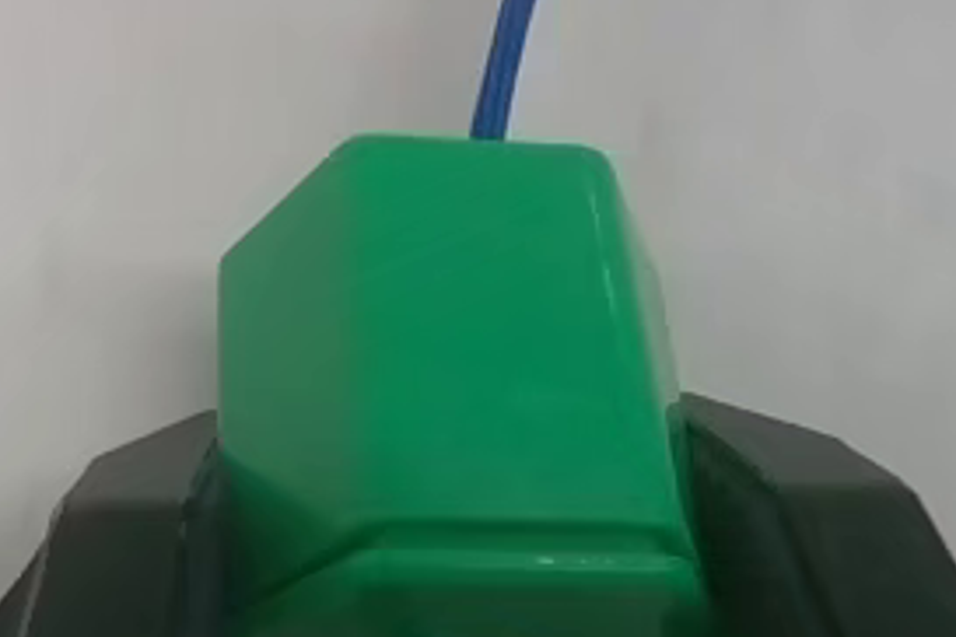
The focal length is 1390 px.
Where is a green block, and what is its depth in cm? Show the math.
Pixel: (449, 428)
Opposite edges: (226, 459), (676, 425)
Apparent span = sqrt((676 - 226)^2 + (459 - 425)^2) = 451 px
Physical span ≈ 2.8 cm
Depth = focal length * physical span / apparent span = 1390 * 2.8 / 451 = 8.6 cm
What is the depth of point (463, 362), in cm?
8.2
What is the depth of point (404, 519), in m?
0.077
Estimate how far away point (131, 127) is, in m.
0.119
